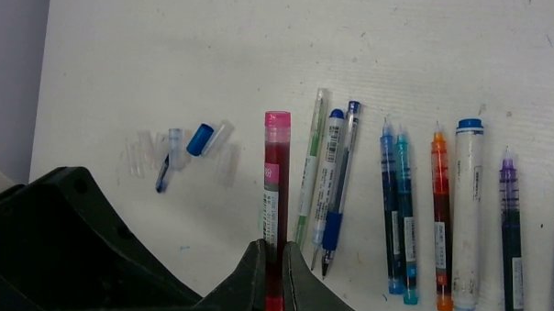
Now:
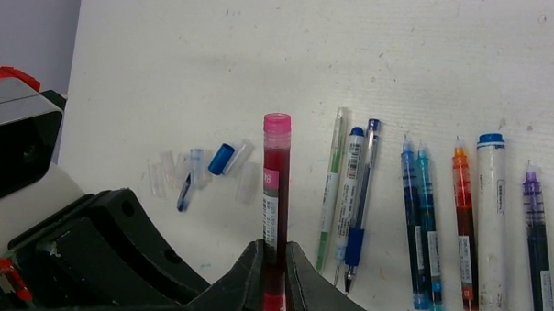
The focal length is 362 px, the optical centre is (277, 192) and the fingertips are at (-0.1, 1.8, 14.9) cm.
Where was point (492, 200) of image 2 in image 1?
[468, 187]
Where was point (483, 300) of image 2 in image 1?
[456, 286]
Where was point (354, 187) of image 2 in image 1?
[333, 171]
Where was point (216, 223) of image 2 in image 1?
[194, 205]
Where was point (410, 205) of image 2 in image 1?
[388, 190]
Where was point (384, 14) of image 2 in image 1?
out of view
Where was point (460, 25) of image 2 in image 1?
[444, 4]
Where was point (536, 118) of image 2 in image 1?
[515, 104]
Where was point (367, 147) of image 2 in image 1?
[346, 130]
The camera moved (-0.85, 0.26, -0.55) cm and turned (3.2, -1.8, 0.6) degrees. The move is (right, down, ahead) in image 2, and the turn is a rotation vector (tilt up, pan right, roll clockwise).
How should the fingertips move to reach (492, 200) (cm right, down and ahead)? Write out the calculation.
Match in image 1: (468, 187)
Lens distortion: small
Without the rotation = (468, 187) rotated by (-3.2, 1.8, -0.6) degrees = (483, 205)
Disparity in x = 483 - 492 = -9 px, too small to triangulate
Depth ≈ 21.5 cm
Right of the camera = (x - centre x) * depth / focal length = (492 - 277) * 21.5 / 362 = 12.8 cm
Down from the camera = (y - centre y) * depth / focal length = (200 - 192) * 21.5 / 362 = 0.5 cm
From the fingertips = (right, down, depth) - fingertips = (12.8, 0.5, 21.5) - (-0.1, 1.8, 14.9) = (12.9, -1.3, 6.6) cm
Would the fingertips close on that exact spot? no
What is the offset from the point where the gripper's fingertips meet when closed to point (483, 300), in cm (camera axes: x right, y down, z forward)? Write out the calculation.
Match in image 1: (456, 286)
Lens distortion: small
Without the rotation = (456, 286) rotated by (-3.2, 1.8, -0.6) degrees = (475, 308)
Disparity in x = 475 - 483 = -8 px, too small to triangulate
Depth ≈ 21.7 cm
Right of the camera ≈ 12.5 cm
Down from the camera ≈ 6.5 cm
From the fingertips = (right, down, depth) - fingertips = (12.5, 6.5, 21.7) - (-0.1, 1.8, 14.9) = (12.6, 4.7, 6.8) cm
Would the fingertips close on that exact spot? no
